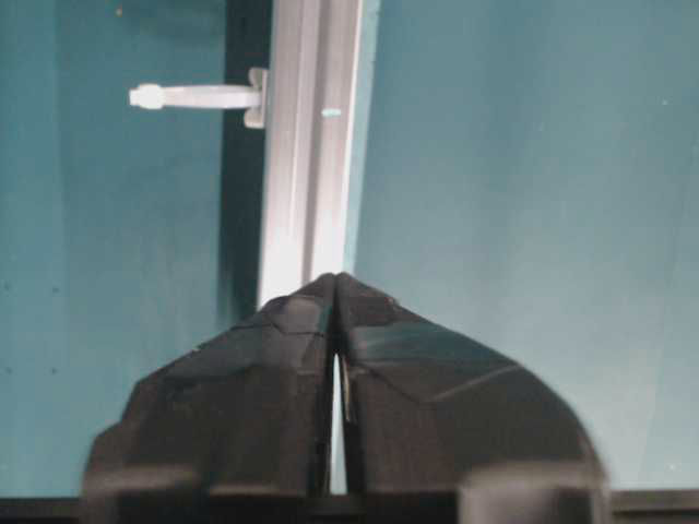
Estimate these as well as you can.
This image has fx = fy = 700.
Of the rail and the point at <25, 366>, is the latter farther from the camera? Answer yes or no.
yes

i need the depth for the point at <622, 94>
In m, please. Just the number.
0.298

